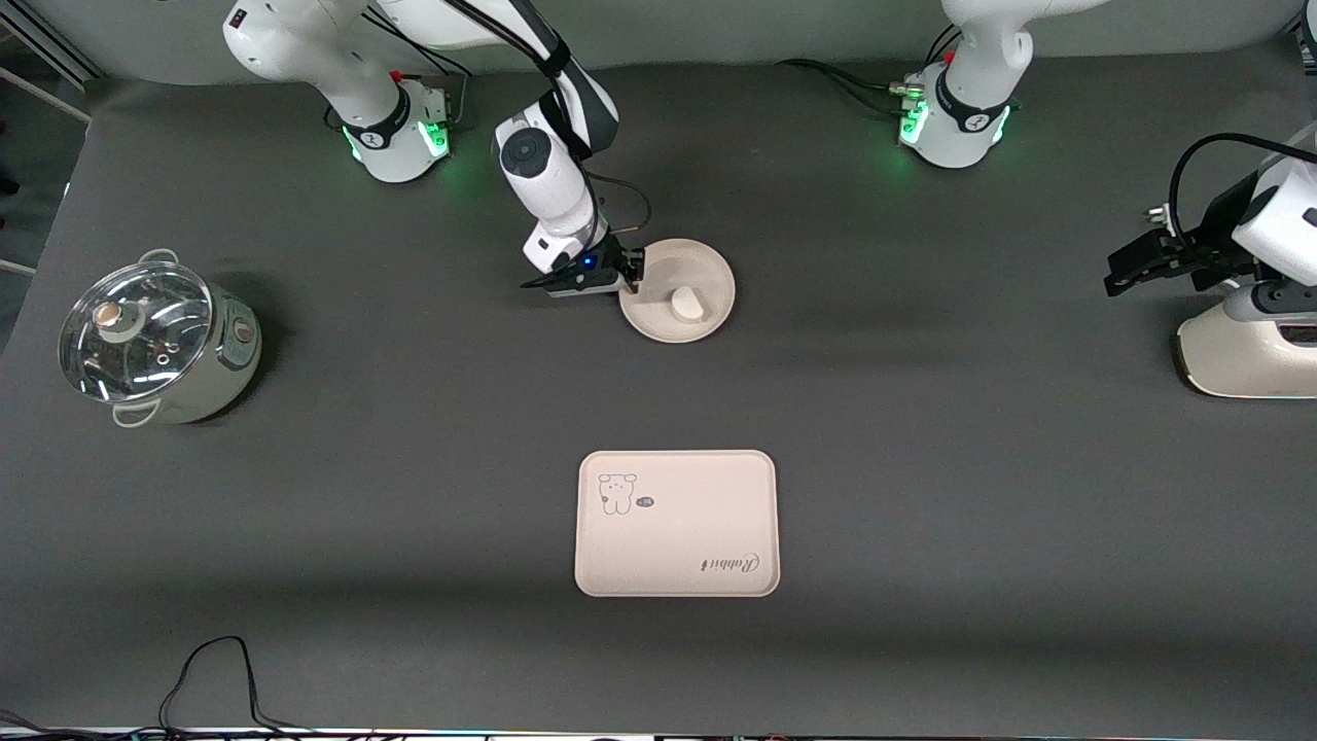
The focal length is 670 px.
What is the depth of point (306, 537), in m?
1.042
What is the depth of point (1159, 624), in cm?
94.2
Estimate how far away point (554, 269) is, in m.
0.952
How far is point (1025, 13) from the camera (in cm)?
92.4
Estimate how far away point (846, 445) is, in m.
1.056
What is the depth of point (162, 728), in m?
0.961
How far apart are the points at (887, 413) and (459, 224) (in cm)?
81.9
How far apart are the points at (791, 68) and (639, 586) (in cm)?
101.3
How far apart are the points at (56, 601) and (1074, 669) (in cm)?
150.6
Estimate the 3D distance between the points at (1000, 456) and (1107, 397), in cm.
20.3
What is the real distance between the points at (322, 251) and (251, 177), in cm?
23.9
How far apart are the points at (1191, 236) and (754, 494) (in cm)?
63.0
